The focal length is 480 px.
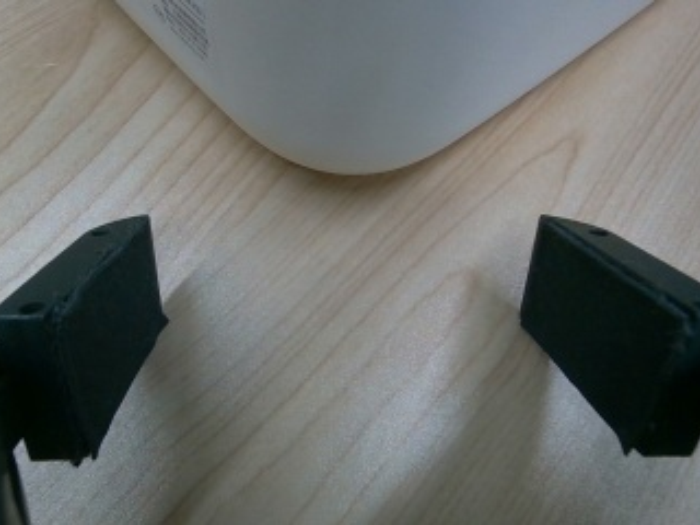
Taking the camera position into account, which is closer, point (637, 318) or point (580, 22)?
point (637, 318)

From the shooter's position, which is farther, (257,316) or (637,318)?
(257,316)

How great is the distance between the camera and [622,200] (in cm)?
13.8

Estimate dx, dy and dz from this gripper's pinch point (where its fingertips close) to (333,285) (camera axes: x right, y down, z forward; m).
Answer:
(0.000, 0.010, 0.011)

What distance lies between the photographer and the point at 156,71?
13.8 cm

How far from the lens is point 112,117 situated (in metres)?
0.130

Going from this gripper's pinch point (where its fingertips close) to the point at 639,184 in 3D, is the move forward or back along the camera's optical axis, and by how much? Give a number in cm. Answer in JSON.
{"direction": "forward", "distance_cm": 3.2}

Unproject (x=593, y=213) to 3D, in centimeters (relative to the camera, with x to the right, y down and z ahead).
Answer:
(6.6, -1.3, 13.5)

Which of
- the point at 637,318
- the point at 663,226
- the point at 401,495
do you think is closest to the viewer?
the point at 637,318

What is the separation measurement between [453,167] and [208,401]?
0.293 ft

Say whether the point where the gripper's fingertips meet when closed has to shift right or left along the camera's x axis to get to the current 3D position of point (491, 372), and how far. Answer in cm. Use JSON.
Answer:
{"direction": "right", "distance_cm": 3.7}

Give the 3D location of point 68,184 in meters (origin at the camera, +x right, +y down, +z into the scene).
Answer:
(-0.075, -0.021, 0.121)

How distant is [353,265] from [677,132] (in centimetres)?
10.8

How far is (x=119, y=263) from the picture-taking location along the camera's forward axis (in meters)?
0.079

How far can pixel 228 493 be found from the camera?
0.322ft

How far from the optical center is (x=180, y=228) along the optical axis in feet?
0.393

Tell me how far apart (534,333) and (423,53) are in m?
0.068

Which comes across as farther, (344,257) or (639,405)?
(344,257)

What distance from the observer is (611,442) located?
0.366 feet

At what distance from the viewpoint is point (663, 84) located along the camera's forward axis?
156 millimetres

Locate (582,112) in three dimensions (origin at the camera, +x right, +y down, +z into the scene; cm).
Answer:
(7.0, -4.5, 14.8)

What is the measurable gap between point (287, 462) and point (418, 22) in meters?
0.089

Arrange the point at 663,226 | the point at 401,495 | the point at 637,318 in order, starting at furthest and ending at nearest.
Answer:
the point at 663,226, the point at 401,495, the point at 637,318

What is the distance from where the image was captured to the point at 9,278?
0.110 m

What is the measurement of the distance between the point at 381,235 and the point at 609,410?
0.063m

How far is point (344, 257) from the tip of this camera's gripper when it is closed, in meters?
0.014

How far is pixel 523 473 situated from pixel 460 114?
7.9 cm
